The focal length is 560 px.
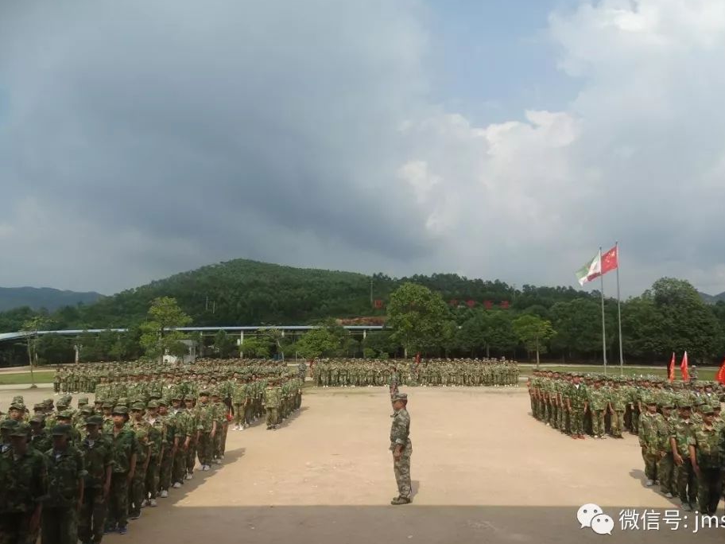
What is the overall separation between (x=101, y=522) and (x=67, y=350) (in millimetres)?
53503

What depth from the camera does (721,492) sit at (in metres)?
7.83

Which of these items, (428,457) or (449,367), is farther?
(449,367)

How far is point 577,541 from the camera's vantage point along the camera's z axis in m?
6.71

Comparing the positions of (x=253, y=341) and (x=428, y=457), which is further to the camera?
(x=253, y=341)

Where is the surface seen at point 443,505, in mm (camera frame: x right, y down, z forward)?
(1202, 3473, 8261)

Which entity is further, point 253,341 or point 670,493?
point 253,341

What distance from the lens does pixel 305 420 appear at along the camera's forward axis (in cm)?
1783

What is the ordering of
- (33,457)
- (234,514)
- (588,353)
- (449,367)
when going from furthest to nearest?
(588,353) > (449,367) > (234,514) > (33,457)

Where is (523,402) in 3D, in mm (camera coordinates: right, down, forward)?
(6726, 5442, 23060)

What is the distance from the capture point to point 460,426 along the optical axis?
53.0 ft

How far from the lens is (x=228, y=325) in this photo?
7845 cm

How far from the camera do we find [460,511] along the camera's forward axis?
313 inches

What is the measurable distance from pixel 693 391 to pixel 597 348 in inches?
1644

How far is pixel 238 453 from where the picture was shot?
12.5 meters

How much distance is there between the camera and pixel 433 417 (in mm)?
18077

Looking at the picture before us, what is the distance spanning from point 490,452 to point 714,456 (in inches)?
223

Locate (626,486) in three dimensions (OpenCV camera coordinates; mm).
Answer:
(4474, 3631, 9314)

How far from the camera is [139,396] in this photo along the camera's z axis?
10.6m

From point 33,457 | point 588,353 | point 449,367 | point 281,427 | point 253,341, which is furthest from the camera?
point 588,353

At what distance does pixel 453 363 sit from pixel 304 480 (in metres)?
24.2

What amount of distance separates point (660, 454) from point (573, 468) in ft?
7.38

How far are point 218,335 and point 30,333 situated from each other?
15.8m
